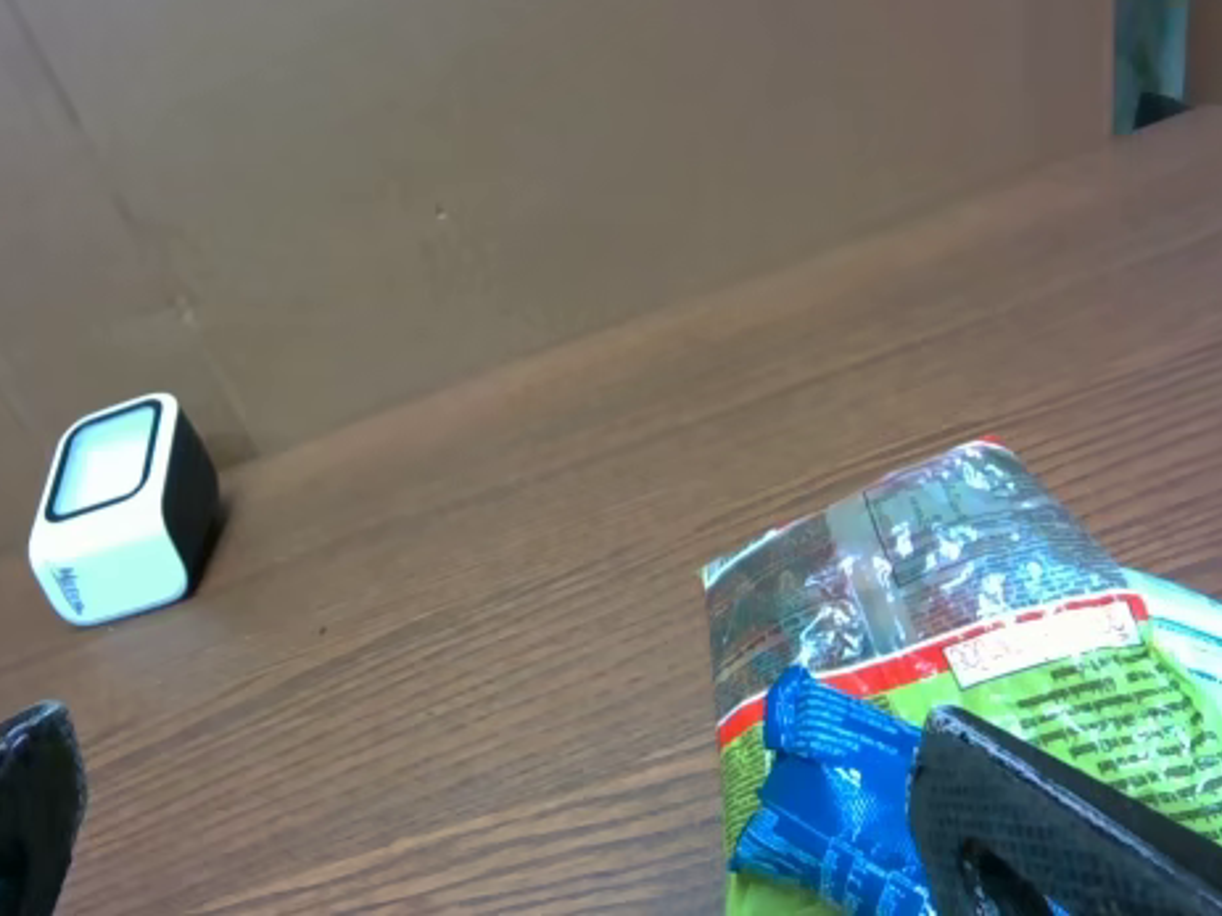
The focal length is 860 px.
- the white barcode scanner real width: 12 centimetres.
